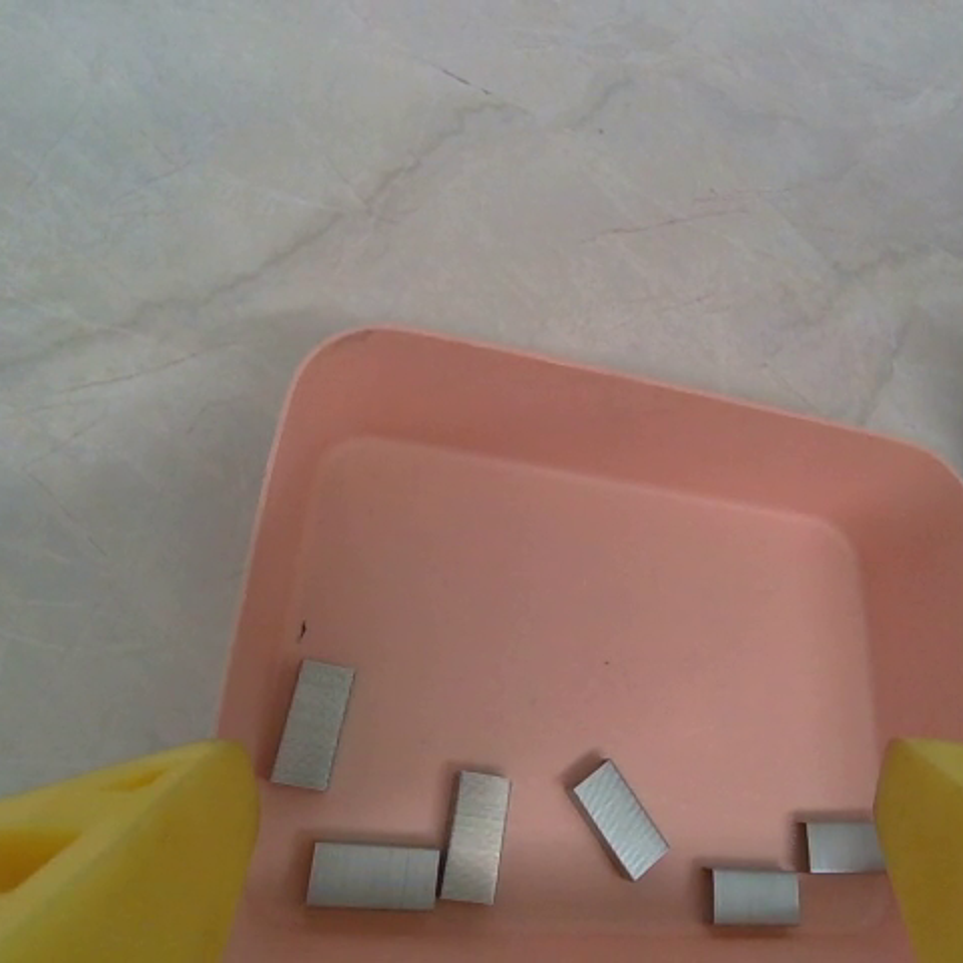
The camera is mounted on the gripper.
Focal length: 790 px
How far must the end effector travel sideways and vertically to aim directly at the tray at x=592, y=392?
Right 0.7 centimetres; up 0.8 centimetres
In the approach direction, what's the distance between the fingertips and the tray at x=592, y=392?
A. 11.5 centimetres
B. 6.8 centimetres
A
